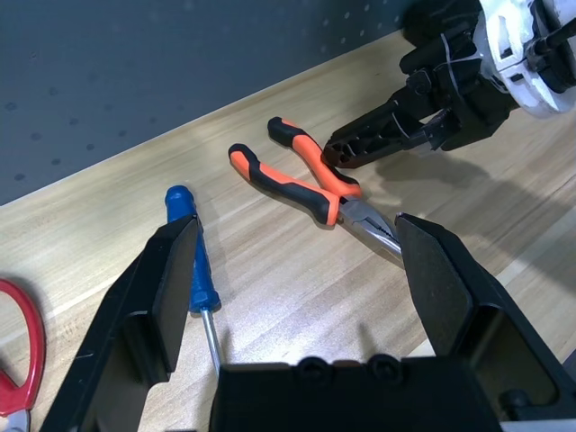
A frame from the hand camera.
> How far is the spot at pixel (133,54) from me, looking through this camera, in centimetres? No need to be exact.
23
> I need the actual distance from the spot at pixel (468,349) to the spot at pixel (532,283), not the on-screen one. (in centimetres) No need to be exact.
20
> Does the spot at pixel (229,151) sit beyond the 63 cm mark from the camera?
nope
